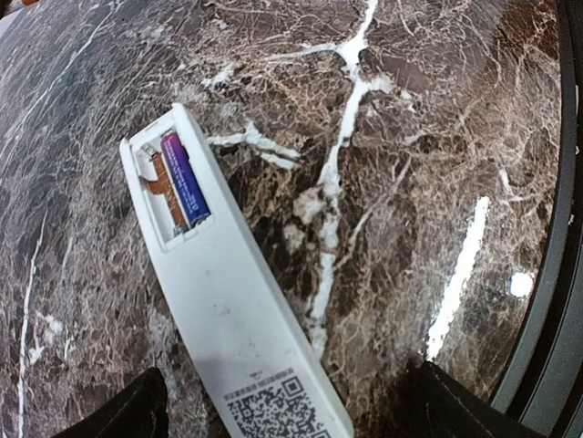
In the image from the wrist camera, what shift lines the gripper up on the white remote control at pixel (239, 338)?
Left: 16 mm, up: 16 mm.
Along the approach direction, how far is the white remote control past the fingertips?
About 6 mm.
